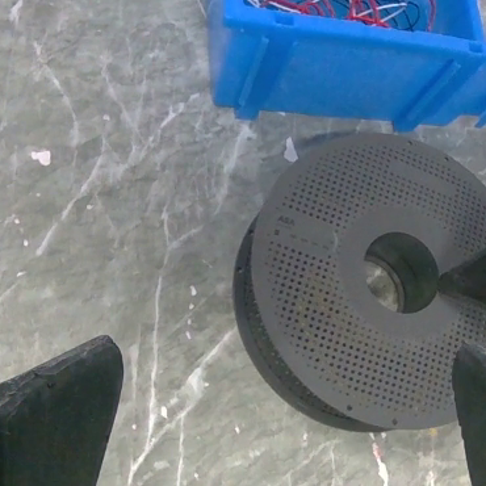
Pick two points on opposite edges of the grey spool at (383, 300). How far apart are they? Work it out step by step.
True span: about 19.6 cm
Opposite edges: (383, 135), (383, 428)
Span in the image = 428 - 135 = 293 px
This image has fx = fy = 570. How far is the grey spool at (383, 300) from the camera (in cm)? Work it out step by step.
Distance = focal length * true span / span in the image = 570 * 19.6 / 293 = 38.1 cm
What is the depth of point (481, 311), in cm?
38.0
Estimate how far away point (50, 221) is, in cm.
37.2
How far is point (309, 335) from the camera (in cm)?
33.8
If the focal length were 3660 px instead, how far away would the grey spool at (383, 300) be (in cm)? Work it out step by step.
Distance = focal length * true span / span in the image = 3660 * 19.6 / 293 = 244.8 cm
